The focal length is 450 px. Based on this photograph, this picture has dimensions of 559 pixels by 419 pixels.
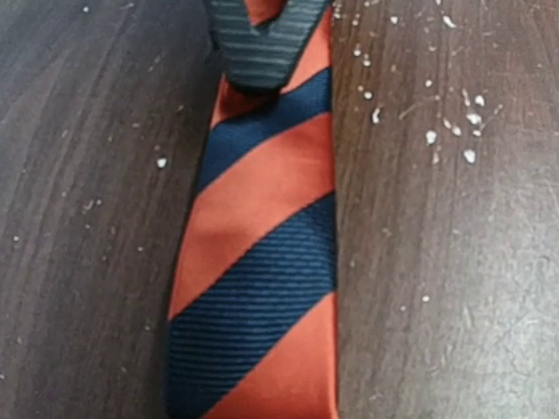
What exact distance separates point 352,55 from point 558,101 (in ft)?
0.24

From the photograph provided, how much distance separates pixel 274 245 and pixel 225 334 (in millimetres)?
20

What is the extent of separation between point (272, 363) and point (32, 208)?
10.7 cm

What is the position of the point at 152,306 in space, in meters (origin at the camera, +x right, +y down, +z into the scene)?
(-0.035, 0.027, 0.119)

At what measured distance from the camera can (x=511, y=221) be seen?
0.12 metres

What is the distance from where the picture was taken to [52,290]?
0.409ft

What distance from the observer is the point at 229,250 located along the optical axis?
91 mm

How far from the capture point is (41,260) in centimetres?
13.0

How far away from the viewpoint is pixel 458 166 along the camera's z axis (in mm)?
125

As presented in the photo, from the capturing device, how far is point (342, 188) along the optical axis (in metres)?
0.13

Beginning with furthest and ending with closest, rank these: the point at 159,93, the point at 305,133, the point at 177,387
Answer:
the point at 159,93, the point at 305,133, the point at 177,387

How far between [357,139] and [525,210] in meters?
0.06

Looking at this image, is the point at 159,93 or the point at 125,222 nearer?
the point at 125,222

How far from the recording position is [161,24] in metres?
0.17

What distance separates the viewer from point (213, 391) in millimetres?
81

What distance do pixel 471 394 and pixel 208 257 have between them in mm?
72

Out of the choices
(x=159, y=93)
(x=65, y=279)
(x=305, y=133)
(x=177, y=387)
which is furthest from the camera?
(x=159, y=93)

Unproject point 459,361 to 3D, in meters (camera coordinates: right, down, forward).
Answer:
(0.045, 0.038, 0.101)

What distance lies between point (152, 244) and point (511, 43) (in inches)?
5.69

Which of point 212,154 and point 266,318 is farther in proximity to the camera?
point 212,154

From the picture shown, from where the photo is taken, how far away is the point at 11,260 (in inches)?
5.18

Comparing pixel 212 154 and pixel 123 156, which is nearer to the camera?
pixel 212 154

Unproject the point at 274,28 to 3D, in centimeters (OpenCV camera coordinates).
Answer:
(-0.1, -4.5, 10.5)
